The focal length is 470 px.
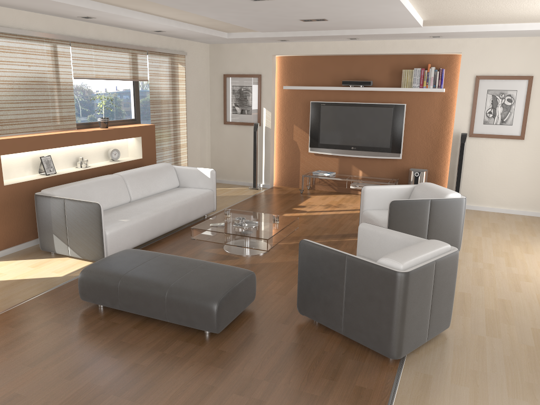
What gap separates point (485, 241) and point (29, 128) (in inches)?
214

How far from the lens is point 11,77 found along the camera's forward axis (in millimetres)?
4878

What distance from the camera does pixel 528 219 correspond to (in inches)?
263

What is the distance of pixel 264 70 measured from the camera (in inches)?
317

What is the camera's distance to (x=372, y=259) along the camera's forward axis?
3930 mm

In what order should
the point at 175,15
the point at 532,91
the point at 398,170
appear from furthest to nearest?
the point at 398,170 → the point at 532,91 → the point at 175,15

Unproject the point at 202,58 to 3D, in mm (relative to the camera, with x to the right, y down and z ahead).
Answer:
(-1183, -2528, 8227)

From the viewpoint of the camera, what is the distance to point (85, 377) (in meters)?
2.89

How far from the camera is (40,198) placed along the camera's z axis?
4.78 meters

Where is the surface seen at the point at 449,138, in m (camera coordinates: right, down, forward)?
(2.82, -1.00, 7.35)

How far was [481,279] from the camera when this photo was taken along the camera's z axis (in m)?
4.52

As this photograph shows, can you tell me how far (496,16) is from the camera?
17.2ft

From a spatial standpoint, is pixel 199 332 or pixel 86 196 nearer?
pixel 199 332

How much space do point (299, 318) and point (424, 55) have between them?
5.24m

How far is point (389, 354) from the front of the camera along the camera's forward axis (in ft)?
10.0

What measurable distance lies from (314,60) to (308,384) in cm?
620

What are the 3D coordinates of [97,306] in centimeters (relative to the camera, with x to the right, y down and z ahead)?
(-141, 85, 382)

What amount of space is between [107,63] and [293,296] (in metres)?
4.07

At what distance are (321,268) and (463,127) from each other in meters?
4.69

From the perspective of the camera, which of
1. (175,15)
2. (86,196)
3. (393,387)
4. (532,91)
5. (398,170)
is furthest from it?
(398,170)

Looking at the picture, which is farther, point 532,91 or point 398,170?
point 398,170

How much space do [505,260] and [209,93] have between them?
5.70 metres

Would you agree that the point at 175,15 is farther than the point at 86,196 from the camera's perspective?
Yes
